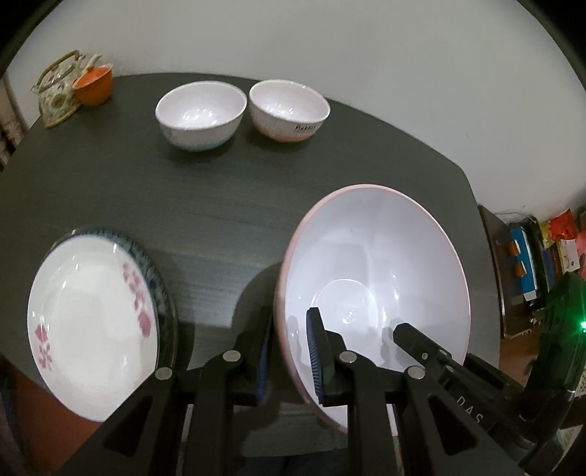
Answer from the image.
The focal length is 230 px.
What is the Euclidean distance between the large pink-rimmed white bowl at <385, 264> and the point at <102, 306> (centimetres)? Around 26.4 centimeters.
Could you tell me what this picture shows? A black robotic gripper is holding a large white bowl with a pink rim above a dark table set with other dishes.
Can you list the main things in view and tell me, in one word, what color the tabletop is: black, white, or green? Black
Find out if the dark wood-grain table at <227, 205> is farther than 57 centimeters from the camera No.
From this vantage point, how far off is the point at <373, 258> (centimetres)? Maybe 19.0 centimeters.
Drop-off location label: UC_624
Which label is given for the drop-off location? UC_624
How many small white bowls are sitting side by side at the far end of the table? Two bowls
